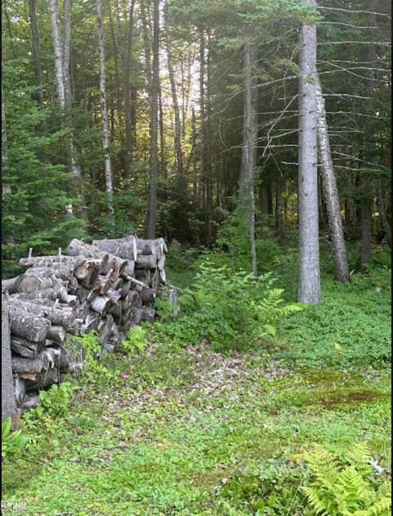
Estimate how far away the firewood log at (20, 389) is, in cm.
539.5
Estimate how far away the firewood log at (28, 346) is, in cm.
542.2
